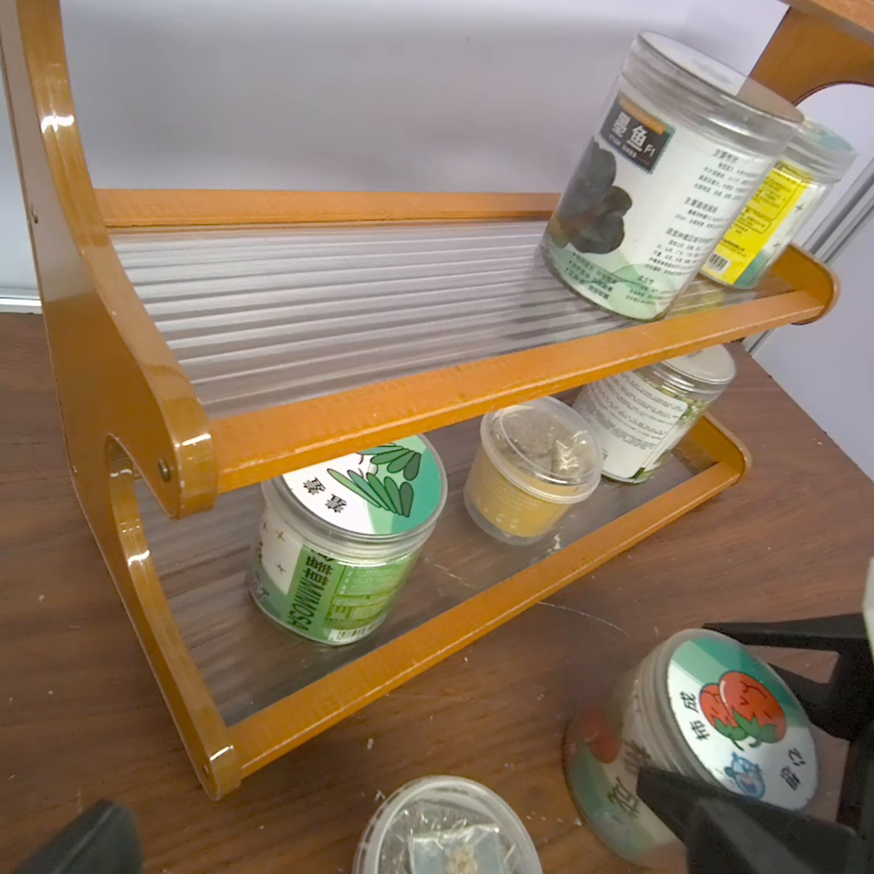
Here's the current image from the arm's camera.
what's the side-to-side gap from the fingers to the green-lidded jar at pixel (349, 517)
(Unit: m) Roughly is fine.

left: 0.02 m

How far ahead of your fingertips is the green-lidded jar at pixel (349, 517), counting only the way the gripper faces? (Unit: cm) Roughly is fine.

approx. 15 cm

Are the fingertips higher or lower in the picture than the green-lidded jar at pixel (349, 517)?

lower

